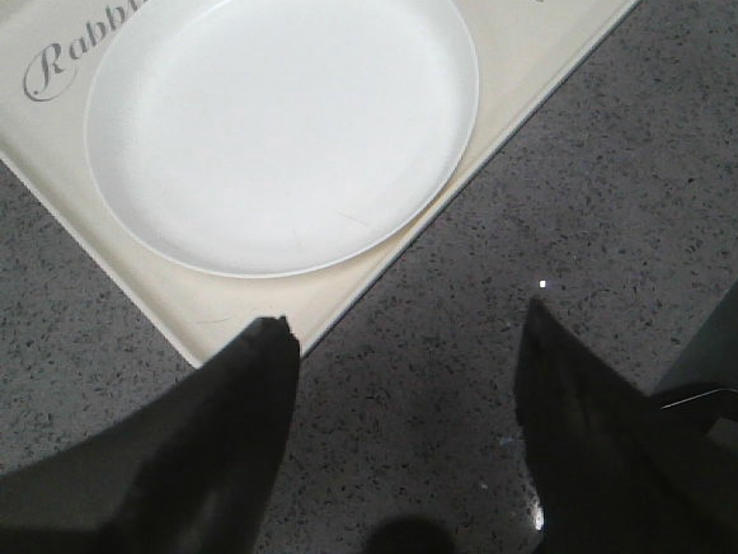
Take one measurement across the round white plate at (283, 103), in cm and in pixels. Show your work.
Real size ≈ 18.1 cm
Edge pixels: (87, 110), (475, 110)
Size in the image = 475 − 87 = 388 px
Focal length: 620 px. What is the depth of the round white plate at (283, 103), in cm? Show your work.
Distance = focal length × real size ÷ size in the image = 620 × 18.1 ÷ 388 = 28.9 cm
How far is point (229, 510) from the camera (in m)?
0.09
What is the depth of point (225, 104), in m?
0.31
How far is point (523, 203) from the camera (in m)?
0.28
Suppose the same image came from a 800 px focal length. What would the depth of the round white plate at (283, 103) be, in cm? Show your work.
Distance = focal length × real size ÷ size in the image = 800 × 18.1 ÷ 388 = 37.3 cm
